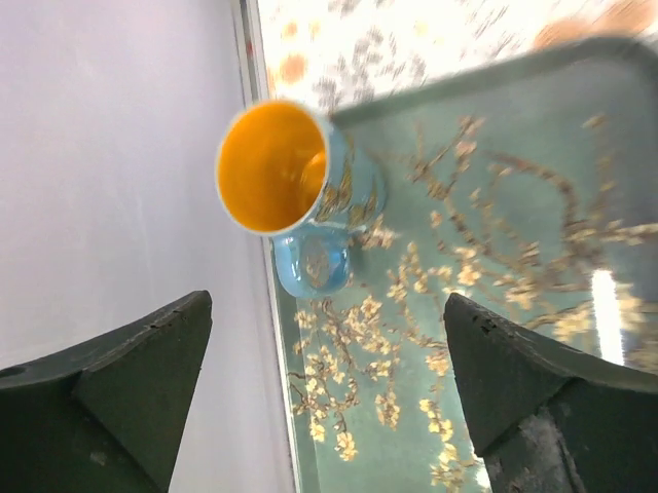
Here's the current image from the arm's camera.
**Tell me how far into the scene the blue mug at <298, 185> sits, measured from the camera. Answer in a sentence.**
The range from the camera to the blue mug at <298, 185> is 13.6in.

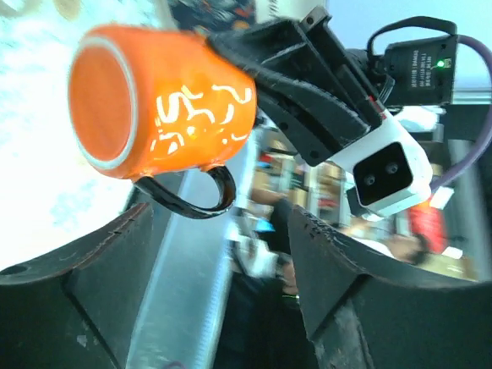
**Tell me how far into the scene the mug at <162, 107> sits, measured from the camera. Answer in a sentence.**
The range from the camera to the mug at <162, 107> is 6.1in.

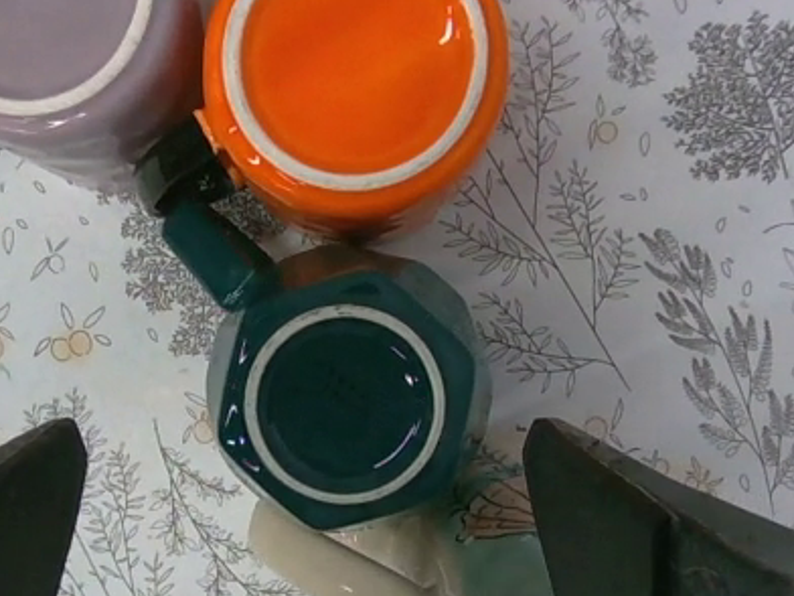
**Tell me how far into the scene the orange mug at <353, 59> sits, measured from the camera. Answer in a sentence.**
The range from the camera to the orange mug at <353, 59> is 8.3in.

